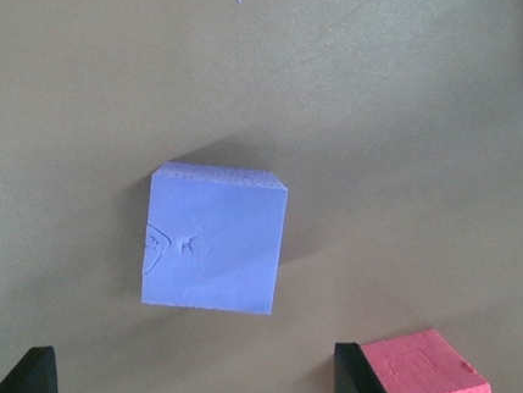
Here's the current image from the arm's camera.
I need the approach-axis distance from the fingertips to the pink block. Around 8.0 cm forward.
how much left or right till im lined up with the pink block 11.3 cm right, roughly.
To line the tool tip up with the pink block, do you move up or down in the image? I'd say down.
